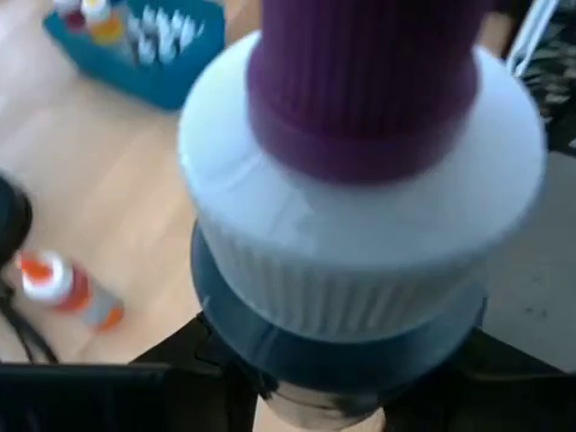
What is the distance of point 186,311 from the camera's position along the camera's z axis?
0.327 meters

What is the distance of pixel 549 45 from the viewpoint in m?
0.493

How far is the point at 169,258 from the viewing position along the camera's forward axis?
0.352 metres

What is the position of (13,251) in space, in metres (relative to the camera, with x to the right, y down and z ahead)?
(-0.261, 0.034, 0.353)

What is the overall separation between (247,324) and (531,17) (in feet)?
1.678

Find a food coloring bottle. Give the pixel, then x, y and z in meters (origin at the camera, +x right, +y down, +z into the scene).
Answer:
[358, 192], at (0.008, -0.003, 0.048)

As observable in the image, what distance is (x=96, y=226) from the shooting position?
369mm

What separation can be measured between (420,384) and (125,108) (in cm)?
46.1

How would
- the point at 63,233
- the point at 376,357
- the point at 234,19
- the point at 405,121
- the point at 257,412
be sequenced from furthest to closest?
the point at 234,19 → the point at 63,233 → the point at 257,412 → the point at 376,357 → the point at 405,121

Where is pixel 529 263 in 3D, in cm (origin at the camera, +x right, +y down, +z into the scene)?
(65.0, 12.8, 107.9)

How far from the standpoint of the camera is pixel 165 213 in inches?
14.77

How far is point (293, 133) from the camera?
0.045 metres

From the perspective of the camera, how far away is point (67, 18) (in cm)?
41.3

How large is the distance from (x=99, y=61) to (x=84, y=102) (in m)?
0.054

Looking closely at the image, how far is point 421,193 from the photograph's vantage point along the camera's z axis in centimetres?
4.8

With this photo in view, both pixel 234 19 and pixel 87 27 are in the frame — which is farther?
pixel 234 19

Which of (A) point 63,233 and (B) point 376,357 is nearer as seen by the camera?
(B) point 376,357
